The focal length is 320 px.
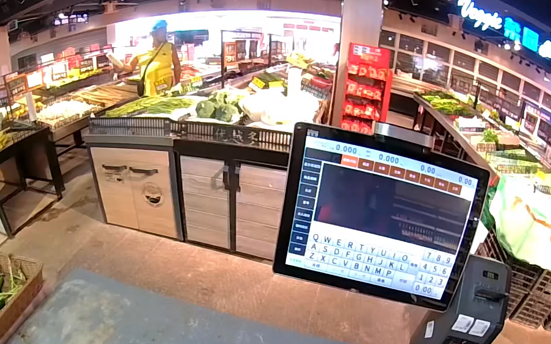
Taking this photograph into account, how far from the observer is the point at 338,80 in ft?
11.417

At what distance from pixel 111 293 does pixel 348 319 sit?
1.339 meters

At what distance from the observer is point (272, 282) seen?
1831 mm

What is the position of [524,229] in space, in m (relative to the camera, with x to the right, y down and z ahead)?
(1.347, 0.194, 1.304)

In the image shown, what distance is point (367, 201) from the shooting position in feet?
3.518

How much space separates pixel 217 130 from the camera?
5.828 feet

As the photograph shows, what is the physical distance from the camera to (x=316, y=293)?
1.807m

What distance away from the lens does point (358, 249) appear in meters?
0.526

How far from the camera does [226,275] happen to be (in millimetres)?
1868

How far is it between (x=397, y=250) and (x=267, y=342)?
413 mm

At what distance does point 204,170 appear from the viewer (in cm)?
189.7

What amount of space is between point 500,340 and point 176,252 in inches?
88.12

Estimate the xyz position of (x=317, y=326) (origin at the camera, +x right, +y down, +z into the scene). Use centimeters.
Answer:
(24.4, 82.2, 157.2)

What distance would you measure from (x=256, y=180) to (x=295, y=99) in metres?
0.710

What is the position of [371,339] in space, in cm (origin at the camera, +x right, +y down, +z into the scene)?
(54.3, 86.3, 148.5)

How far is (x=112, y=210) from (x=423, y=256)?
226.2cm

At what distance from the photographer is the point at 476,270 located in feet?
1.611
